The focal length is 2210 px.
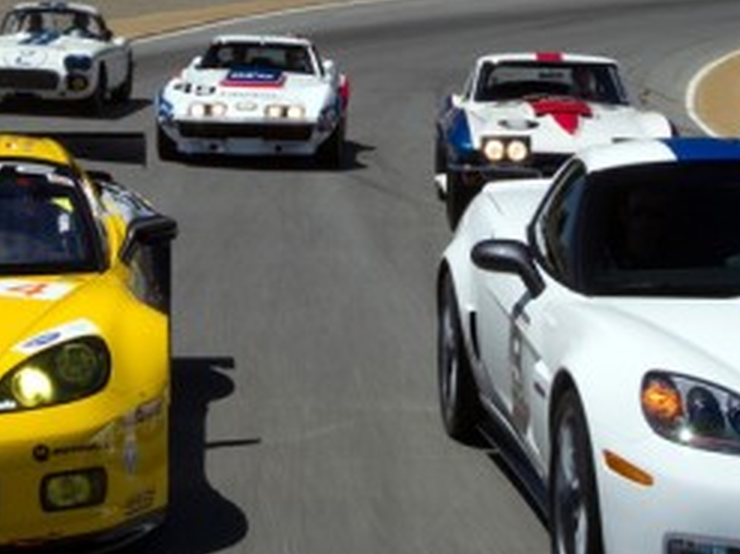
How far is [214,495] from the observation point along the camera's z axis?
774 cm

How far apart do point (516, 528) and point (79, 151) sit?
3.65 meters

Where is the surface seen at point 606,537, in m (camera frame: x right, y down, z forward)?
(0.61, 0.67, 5.74)

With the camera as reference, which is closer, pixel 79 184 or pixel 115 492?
pixel 115 492

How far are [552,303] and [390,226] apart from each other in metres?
9.61

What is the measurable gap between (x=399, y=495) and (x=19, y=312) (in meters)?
1.59

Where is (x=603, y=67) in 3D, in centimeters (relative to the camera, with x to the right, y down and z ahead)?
(187, -168, 1764)

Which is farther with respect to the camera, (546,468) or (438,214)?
(438,214)

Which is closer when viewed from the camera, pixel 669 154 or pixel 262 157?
pixel 669 154

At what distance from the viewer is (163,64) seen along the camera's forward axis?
3396cm

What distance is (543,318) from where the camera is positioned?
272 inches

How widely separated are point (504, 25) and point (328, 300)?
30621 mm

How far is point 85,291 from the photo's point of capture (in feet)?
23.8

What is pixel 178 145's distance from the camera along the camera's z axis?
20480mm

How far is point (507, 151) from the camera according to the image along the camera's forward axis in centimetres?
1604

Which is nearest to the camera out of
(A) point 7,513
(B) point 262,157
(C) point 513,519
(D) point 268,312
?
(A) point 7,513

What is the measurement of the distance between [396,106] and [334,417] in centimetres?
1869

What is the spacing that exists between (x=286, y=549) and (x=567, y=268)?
125 cm

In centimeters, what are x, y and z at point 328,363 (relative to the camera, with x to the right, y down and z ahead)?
(-20, 41, 1044)

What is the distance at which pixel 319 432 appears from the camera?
8813 millimetres

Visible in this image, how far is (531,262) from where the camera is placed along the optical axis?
7179 millimetres

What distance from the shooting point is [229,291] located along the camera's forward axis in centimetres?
1283

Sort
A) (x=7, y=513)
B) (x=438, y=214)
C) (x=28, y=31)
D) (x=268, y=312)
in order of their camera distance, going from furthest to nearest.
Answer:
1. (x=28, y=31)
2. (x=438, y=214)
3. (x=268, y=312)
4. (x=7, y=513)
